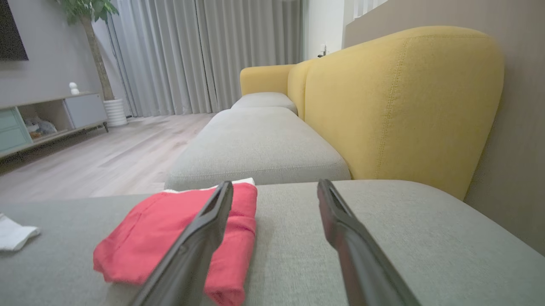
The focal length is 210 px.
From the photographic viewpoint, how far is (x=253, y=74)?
2.620 m

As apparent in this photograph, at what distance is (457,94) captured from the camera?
46.0 centimetres

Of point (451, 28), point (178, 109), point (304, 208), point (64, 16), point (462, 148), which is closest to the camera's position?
point (304, 208)

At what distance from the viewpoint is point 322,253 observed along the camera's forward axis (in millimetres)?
250

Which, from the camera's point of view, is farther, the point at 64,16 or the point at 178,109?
the point at 178,109

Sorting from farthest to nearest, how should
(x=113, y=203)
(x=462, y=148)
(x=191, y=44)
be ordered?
1. (x=191, y=44)
2. (x=462, y=148)
3. (x=113, y=203)

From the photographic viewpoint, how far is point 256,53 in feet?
10.592

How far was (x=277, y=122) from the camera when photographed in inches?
38.82

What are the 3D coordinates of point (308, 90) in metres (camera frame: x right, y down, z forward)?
(0.235, -0.532, 1.397)

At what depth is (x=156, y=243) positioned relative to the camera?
216mm

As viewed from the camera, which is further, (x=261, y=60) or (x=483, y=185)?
(x=261, y=60)

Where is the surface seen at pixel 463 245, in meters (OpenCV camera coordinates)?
(0.245, 0.097, 0.261)

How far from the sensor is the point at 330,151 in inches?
26.60

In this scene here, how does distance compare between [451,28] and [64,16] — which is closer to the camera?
[451,28]

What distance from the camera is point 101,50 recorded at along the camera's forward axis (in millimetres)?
2875

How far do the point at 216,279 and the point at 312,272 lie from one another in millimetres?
104

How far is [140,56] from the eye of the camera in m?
3.178

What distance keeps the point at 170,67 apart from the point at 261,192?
3654 millimetres

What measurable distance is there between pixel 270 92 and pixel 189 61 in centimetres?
156.1

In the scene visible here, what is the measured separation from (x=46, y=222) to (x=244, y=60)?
3443mm

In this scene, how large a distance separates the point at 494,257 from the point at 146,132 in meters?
2.916

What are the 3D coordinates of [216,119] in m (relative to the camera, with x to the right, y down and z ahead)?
(-0.322, -0.288, 1.198)

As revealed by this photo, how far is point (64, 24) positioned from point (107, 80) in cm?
73.1
